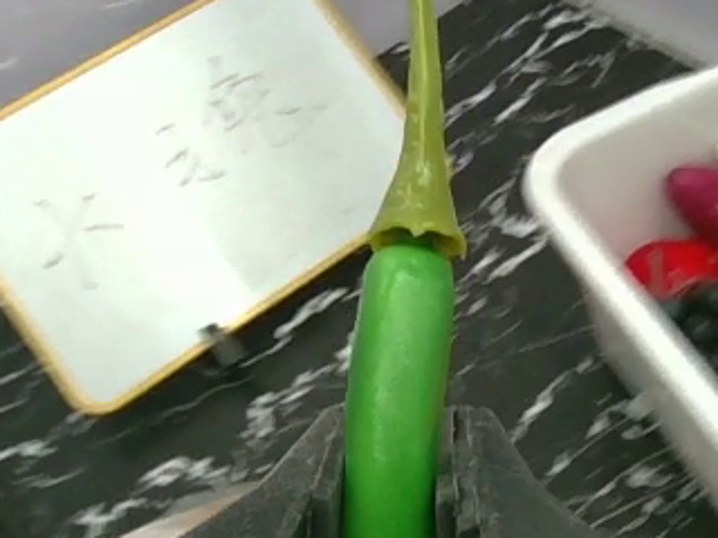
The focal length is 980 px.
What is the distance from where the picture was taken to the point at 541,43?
0.812 m

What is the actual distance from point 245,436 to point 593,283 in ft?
0.897

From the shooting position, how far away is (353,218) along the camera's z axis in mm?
677

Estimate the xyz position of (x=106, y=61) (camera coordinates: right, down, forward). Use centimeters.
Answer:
(-16.8, -14.0, 68.3)

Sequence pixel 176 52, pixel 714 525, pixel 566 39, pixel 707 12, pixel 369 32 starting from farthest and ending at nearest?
pixel 369 32, pixel 566 39, pixel 707 12, pixel 176 52, pixel 714 525

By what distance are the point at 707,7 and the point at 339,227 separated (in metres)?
0.338

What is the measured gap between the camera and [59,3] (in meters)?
0.728

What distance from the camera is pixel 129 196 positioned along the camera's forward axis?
66.5 cm

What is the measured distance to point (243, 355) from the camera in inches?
25.22

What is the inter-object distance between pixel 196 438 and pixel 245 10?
0.985ft

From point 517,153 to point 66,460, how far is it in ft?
1.259

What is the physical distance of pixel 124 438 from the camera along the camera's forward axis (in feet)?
2.130

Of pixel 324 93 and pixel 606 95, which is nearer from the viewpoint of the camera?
pixel 324 93

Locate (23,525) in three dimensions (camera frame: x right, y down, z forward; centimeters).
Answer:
(-10.1, 7.8, 30.3)

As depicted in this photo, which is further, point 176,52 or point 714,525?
point 176,52

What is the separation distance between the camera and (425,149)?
15.5 centimetres

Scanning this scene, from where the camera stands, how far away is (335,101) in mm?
696

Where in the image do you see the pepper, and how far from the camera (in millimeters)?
(400, 326), 126 millimeters
